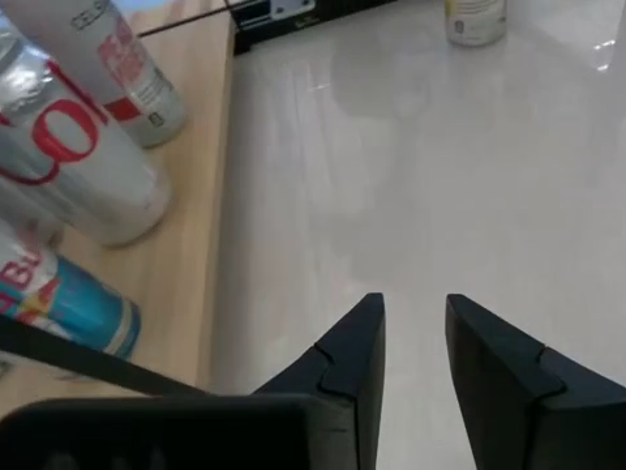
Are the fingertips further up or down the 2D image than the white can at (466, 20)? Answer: down
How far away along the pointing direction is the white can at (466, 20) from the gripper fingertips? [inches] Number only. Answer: 12.6
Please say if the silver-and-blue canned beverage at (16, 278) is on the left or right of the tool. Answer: left
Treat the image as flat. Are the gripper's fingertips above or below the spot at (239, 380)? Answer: above
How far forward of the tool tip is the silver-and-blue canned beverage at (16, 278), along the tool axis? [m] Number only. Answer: 0.062
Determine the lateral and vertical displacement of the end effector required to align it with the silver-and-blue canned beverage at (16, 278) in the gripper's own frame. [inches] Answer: left by 6.4, down by 0.8
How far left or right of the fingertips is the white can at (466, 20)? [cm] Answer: right by 6.9
